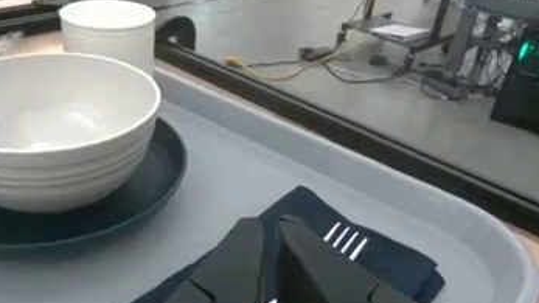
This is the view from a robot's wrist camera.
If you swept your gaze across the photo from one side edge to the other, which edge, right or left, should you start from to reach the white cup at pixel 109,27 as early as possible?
left
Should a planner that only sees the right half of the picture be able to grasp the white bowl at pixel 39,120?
no
